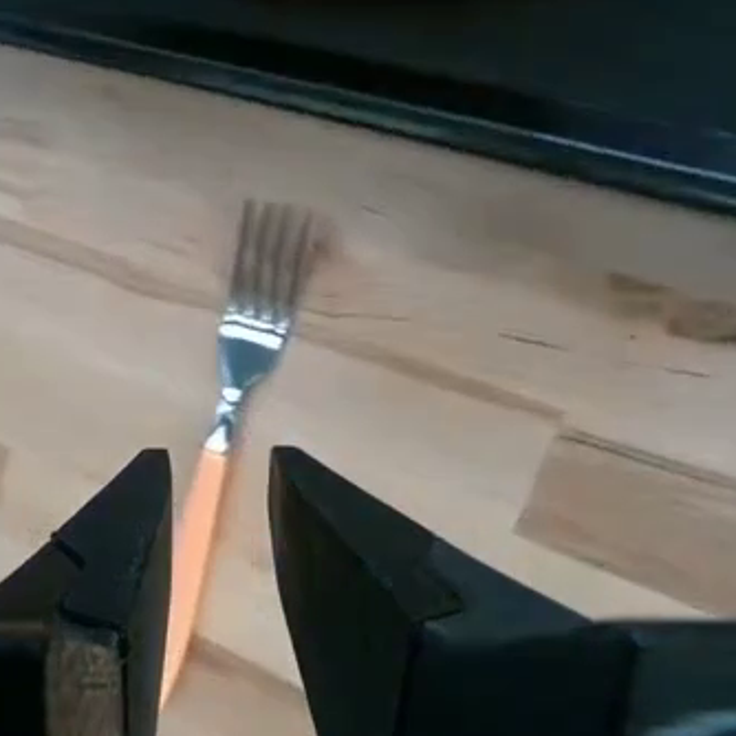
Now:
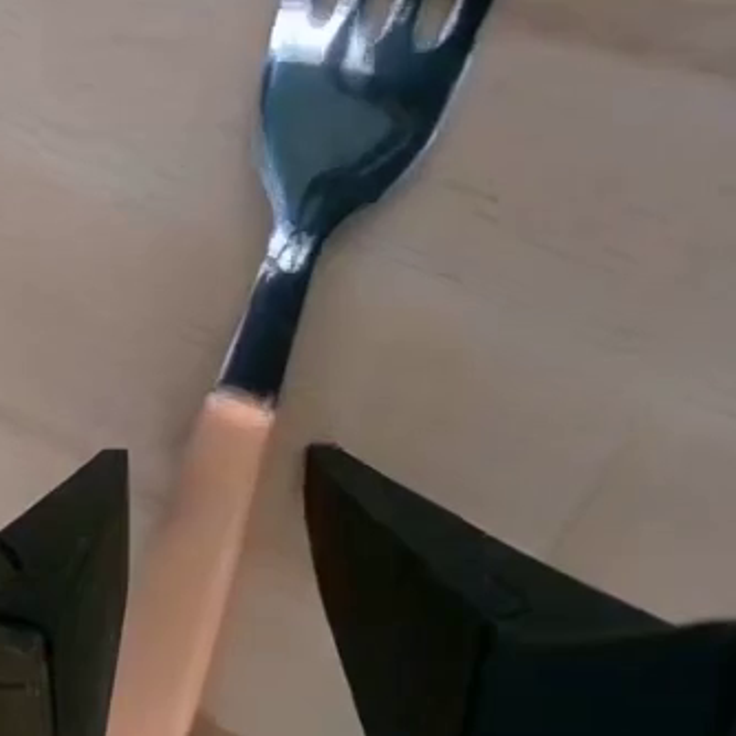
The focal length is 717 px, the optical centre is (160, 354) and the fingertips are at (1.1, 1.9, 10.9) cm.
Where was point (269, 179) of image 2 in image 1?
[223, 368]
